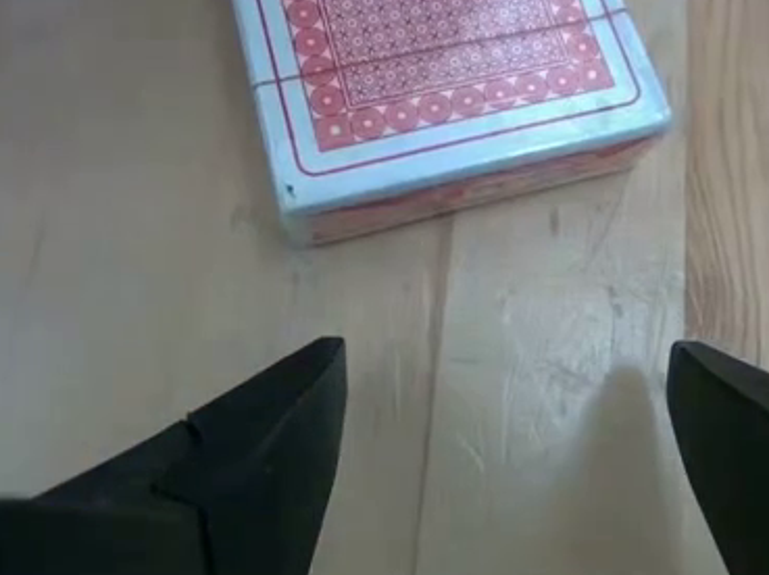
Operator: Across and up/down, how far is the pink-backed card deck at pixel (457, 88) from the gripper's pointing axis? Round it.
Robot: 1 cm left / 4 cm up.
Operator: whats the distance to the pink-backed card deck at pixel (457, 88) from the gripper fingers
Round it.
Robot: Approx. 5 cm.
